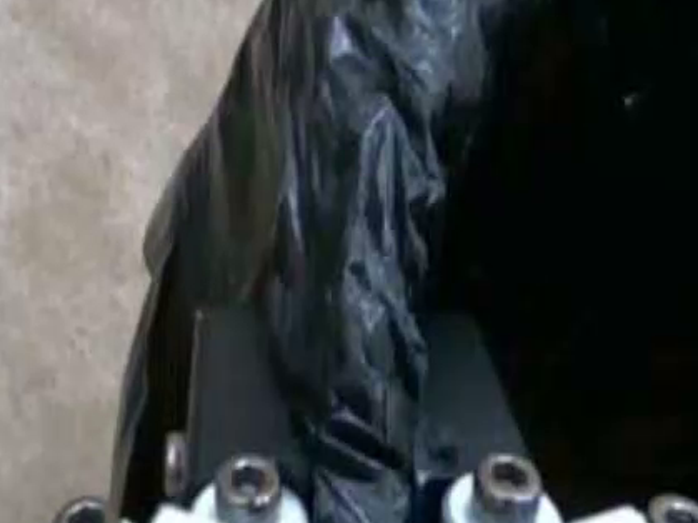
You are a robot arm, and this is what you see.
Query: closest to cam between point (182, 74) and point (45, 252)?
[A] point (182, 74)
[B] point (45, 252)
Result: B
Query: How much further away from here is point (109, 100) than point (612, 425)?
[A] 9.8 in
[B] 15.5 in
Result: B
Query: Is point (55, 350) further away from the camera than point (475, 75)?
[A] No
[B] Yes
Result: B
